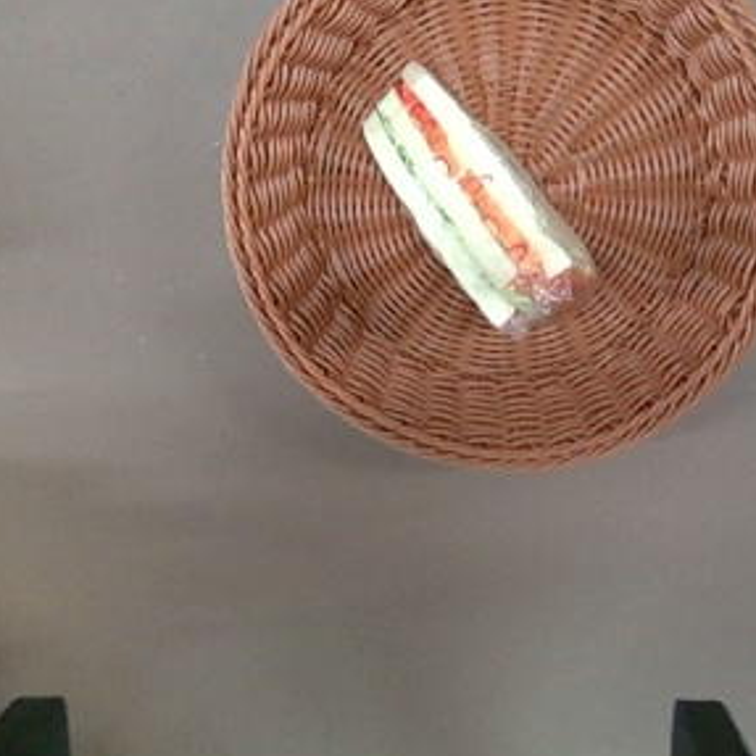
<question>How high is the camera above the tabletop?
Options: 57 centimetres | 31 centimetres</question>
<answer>57 centimetres</answer>
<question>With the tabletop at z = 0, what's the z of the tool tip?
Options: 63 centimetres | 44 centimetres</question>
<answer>44 centimetres</answer>
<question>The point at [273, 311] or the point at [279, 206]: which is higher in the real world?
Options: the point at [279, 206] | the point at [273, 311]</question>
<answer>the point at [273, 311]</answer>
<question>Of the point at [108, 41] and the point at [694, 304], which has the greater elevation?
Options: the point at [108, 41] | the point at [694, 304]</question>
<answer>the point at [694, 304]</answer>
